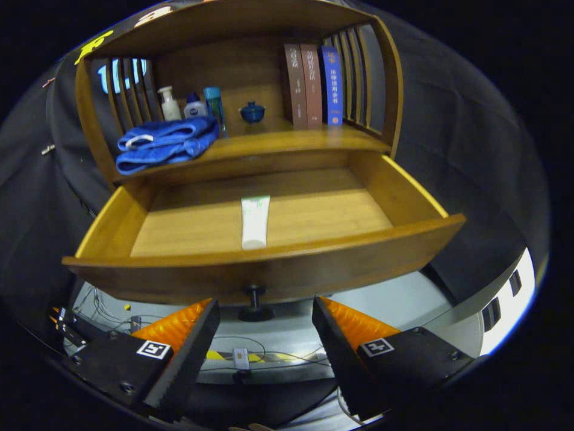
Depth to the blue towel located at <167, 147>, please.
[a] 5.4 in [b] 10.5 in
[b]
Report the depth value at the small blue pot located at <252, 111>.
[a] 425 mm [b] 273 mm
[a]
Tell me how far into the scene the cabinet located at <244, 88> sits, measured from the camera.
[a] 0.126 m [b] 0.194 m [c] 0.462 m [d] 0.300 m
[c]
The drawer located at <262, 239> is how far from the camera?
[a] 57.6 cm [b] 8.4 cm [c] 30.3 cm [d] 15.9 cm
[c]
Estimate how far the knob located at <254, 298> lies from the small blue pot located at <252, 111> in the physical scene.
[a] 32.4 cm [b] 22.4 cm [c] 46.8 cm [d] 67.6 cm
[c]
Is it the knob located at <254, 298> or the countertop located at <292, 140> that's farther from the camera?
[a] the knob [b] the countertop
[b]
